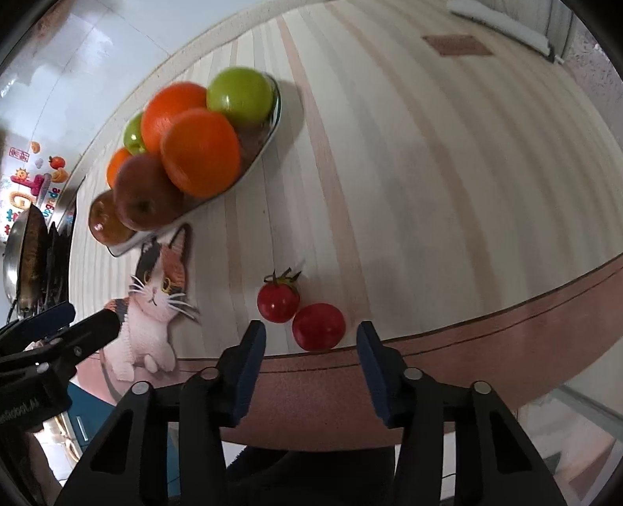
Let me know the depth of the surface at <342, 366>.
A) 2.5 centimetres
B) 4.4 centimetres
C) 7.9 centimetres
D) 14.0 centimetres
D

Let me know the depth of the surface at <467, 282>.
A) 20.5 centimetres
B) 12.5 centimetres
B

Let me know the depth of the green stem near <282, 278>.
A) 7.8 centimetres
B) 15.8 centimetres
B

Let me know the depth of the surface at <174, 120>.
A) 7.1 centimetres
B) 12.5 centimetres
B

Let me know the depth of the surface at <344, 408>.
A) 13.3 centimetres
B) 7.9 centimetres
C) 22.6 centimetres
A

Let me know the depth of the surface at <462, 208>.
A) 1.4 centimetres
B) 6.2 centimetres
C) 13.3 centimetres
D) 2.9 centimetres
C

What's the distance from my viewpoint to the surface at <245, 213>?
A) 33.8 centimetres
B) 18.7 centimetres
B

Please report the distance between the lens and the surface at <136, 376>.
A) 20.8 centimetres
B) 10.0 centimetres
A

